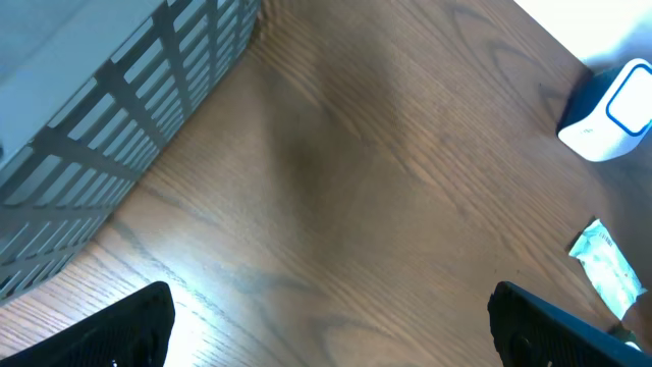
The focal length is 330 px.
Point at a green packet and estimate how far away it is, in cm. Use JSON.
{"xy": [609, 273], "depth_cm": 49.3}
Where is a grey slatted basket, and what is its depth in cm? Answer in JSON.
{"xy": [68, 177], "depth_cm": 18.2}
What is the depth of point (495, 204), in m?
0.458
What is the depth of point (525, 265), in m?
0.459
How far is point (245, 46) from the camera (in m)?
0.369
